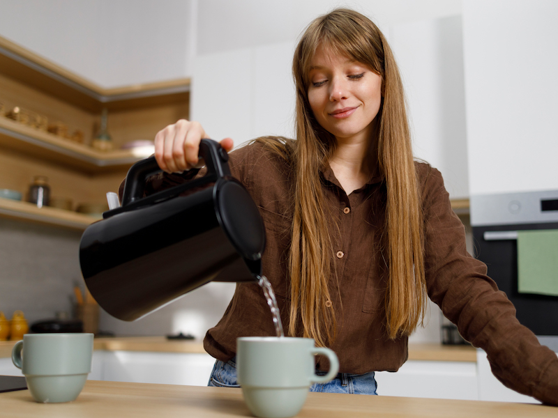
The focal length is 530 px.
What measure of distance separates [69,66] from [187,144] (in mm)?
2519

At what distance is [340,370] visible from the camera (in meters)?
0.92

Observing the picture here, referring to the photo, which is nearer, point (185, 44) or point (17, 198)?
point (17, 198)

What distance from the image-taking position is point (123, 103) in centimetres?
290

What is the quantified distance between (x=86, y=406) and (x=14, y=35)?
244 centimetres

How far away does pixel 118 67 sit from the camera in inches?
121

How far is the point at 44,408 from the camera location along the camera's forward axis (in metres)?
0.58

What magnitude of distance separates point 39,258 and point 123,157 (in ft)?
2.15

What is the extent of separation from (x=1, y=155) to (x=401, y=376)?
201cm

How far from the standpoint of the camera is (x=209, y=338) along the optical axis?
1.00 m

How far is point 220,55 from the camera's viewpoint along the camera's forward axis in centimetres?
252

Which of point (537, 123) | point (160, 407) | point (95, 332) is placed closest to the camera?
point (160, 407)

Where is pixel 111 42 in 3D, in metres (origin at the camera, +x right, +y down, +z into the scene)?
(-0.99, -0.98, 3.11)

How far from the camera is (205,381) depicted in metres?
2.02

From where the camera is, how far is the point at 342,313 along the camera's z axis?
97cm

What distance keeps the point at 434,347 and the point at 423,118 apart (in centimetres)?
91

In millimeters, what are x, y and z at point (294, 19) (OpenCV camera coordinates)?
(82, -994, 2762)

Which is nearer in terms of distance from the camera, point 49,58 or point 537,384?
point 537,384

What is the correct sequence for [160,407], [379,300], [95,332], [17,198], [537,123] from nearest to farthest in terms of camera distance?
[160,407], [379,300], [537,123], [17,198], [95,332]

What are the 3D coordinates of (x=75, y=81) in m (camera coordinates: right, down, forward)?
(-0.99, -0.62, 2.57)

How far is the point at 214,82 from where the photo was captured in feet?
8.24

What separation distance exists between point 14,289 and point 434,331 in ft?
6.42
